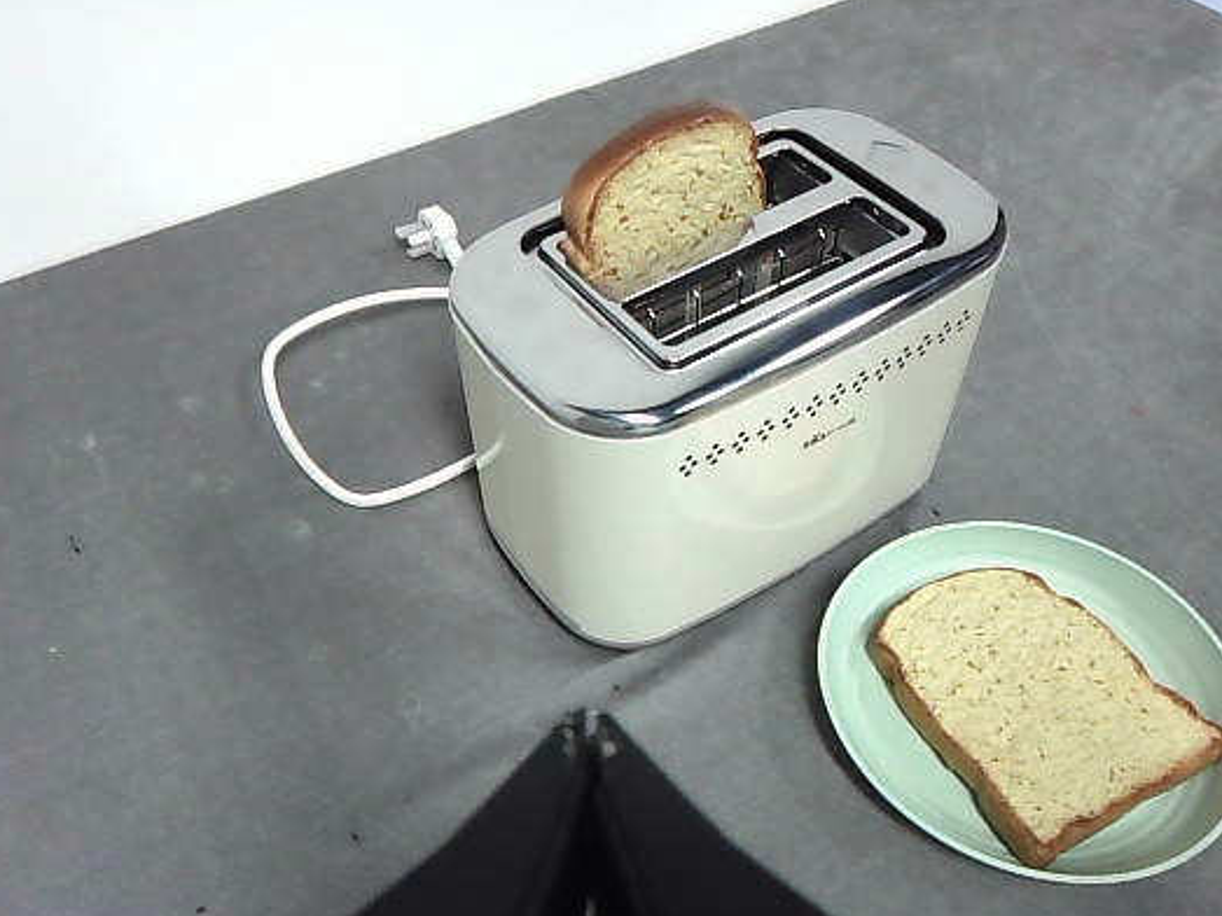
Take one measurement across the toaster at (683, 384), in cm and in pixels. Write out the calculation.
Real size ≈ 25.2 cm
Endpoints: (476, 449), (992, 289)
Apparent size = sqrt((992 - 476)^2 + (449 - 289)^2) = 540 px
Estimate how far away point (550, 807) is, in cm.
10.3
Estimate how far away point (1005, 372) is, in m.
0.683
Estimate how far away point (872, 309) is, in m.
0.451
